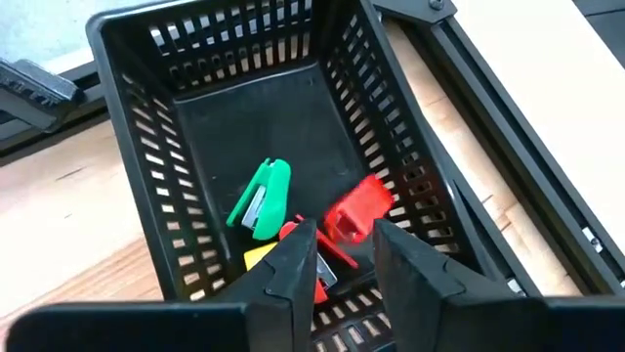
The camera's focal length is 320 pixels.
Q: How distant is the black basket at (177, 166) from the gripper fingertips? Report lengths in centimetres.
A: 8.4 cm
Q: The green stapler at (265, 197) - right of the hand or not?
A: no
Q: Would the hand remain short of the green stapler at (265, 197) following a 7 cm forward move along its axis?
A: no
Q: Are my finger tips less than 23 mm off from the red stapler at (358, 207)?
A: no
